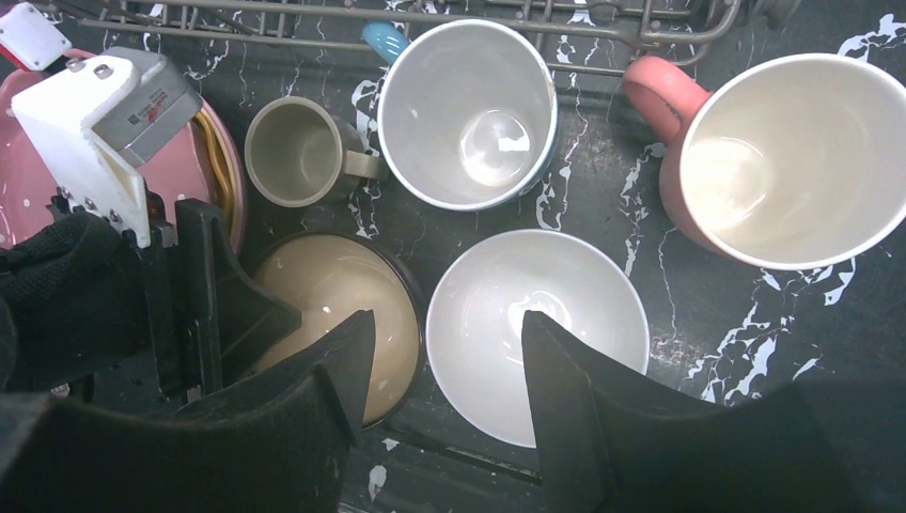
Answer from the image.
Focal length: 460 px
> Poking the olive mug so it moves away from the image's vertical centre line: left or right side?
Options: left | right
right
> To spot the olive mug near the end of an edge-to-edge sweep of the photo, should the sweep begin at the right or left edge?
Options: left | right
right
